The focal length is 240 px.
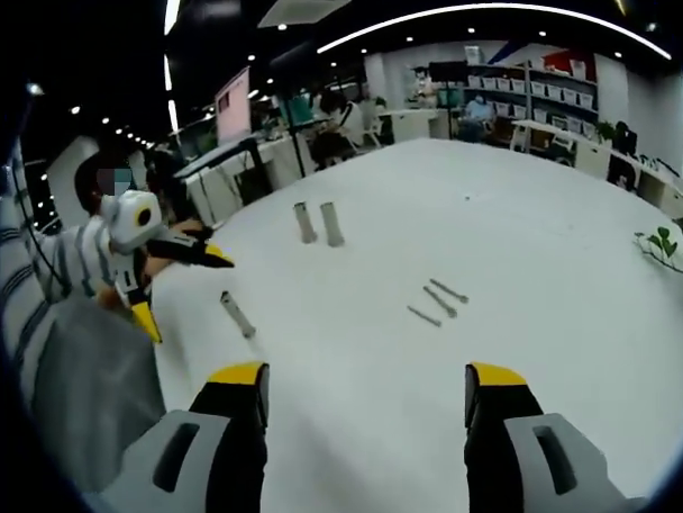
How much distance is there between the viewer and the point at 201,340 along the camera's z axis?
0.255 m

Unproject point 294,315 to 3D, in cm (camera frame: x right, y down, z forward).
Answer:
(-5.4, 6.7, 26.4)

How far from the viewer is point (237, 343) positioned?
24.3cm

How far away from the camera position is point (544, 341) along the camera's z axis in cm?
15.8

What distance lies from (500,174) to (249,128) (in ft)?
2.367

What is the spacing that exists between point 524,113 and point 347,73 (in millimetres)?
4146

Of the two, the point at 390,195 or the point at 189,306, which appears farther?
the point at 390,195

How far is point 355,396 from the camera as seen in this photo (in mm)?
174

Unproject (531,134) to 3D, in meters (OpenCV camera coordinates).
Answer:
(3.428, -2.300, 2.894)

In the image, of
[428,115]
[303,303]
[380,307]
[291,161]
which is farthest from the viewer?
[428,115]

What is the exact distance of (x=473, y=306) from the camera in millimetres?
219

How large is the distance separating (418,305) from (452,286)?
0.161 ft

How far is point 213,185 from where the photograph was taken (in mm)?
1738

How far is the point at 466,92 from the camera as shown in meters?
3.506

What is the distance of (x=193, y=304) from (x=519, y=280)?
457 millimetres

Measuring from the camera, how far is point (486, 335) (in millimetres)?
187

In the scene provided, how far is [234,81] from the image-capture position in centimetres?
59.6

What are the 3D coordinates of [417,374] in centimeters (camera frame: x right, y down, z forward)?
(6.3, 10.0, 17.8)

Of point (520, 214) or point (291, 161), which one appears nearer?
point (520, 214)

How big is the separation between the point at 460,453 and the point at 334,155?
248.9 centimetres

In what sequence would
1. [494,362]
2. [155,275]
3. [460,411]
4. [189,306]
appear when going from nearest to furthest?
[460,411]
[494,362]
[189,306]
[155,275]

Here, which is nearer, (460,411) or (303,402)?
(460,411)

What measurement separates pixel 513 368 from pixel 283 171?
2.179 meters
